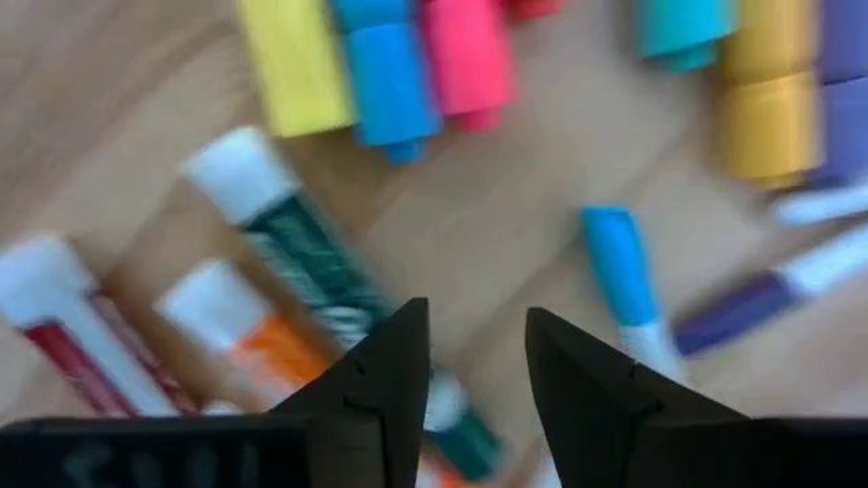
Question: Cutting the photo along a vertical line between the yellow cap at column 773, row 141 and the blue cap at column 613, row 237, which half, left or right, would the yellow cap at column 773, row 141 end up in?
Answer: right

Question: After spinning the image a half circle, would the yellow cap at column 773, row 141 lie left or right of centre?
Answer: left

Question: To move the blue cap at column 613, row 237 toward the middle of the image, do I slide it left or right?
Answer: left

